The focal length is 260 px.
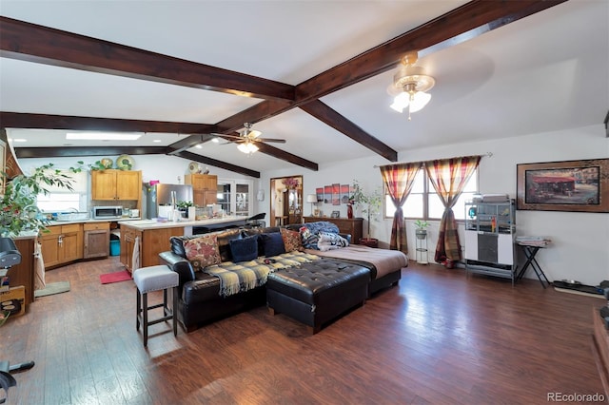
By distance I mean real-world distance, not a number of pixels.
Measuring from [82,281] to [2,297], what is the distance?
52.8 inches

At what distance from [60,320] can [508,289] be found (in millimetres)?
5946

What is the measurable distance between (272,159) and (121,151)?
13.0 ft

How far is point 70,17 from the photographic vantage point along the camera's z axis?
1933 millimetres

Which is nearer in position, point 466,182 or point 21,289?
point 21,289

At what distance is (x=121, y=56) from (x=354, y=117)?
3.45 meters

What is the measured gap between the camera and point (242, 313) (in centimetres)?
322

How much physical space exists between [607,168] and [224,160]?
8.66 metres

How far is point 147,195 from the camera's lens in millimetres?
7414

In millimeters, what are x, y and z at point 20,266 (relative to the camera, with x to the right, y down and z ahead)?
(-3603, 815, 3334)

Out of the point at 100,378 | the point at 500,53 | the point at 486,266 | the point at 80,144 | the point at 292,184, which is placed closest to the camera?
the point at 100,378

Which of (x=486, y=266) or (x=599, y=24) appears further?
(x=486, y=266)

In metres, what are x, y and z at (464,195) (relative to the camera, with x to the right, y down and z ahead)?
(3.15, -0.14, 5.16)

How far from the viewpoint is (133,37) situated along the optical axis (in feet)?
7.33

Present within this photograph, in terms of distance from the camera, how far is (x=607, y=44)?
2.46m

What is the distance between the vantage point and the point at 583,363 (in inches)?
86.3

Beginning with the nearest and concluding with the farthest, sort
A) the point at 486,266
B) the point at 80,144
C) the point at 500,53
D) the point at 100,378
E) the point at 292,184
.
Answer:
1. the point at 100,378
2. the point at 500,53
3. the point at 486,266
4. the point at 80,144
5. the point at 292,184

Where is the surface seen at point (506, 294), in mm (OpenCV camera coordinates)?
(2916, 1324, 3791)

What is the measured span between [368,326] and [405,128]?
3.58 m

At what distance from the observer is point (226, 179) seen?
364 inches

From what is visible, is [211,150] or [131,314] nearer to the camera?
[131,314]

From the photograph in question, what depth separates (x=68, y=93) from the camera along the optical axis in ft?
10.2

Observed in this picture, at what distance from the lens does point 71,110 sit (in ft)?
12.2
